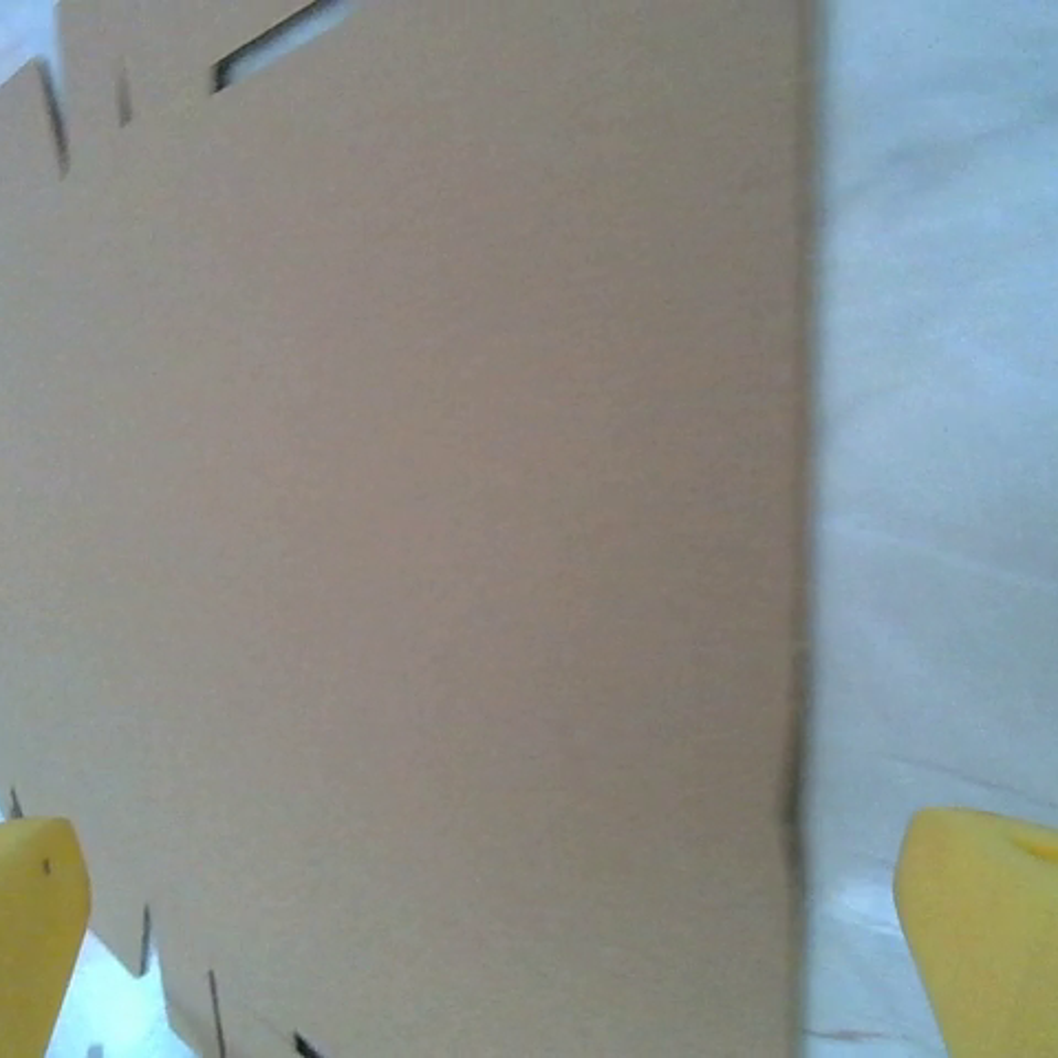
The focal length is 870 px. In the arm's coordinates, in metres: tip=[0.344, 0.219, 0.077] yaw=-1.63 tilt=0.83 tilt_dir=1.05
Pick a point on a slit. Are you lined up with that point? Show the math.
Slit: at (252, 65)
Going straight down, the gripper lands at: (767, 715)
Error right in the image ≈ -0.137 m
Error up in the image ≈ 0.135 m
Image right, in the arm's axes = (cos(yaw), sin(yaw)) = (cos(-1.63), sin(-1.63)) = (-0.059, -0.998)
Image up, in the arm's axes = (-sin(yaw), cos(yaw)) = (0.998, -0.059)
Move = error right × image right + error up × image up = -0.137 × (-0.059, -0.998) + 0.135 × (0.998, -0.059) = (0.143, 0.129) m
Target = tip + move = (0.344, 0.219) + (0.143, 0.129) = (0.487, 0.348) m
Distance to move = √(0.143² + 0.129²) = 0.193 m
Lined up (within 0.02 m)? 0.193 ≥ 0.02, so no
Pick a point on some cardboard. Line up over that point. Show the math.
Cardboard: at (369, 369)
Going straight down, the gripper lands at: (767, 715)
Error right in the image ≈ -0.097 m
Error up in the image ≈ 0.058 m
Image right, in the arm's axes = (cos(yaw), sin(yaw)) = (cos(-1.63), sin(-1.63)) = (-0.059, -0.998)
Image up, in the arm's axes = (-sin(yaw), cos(yaw)) = (0.998, -0.059)
Move = error right × image right + error up × image up = -0.097 × (-0.059, -0.998) + 0.058 × (0.998, -0.059) = (0.064, 0.093) m
Target = tip + move = (0.344, 0.219) + (0.064, 0.093) = (0.408, 0.312) m
Distance to move = √(0.064² + 0.093²) = 0.113 m
Lined up to begin with (within 0.02 m)? 0.113 ≥ 0.02, so no
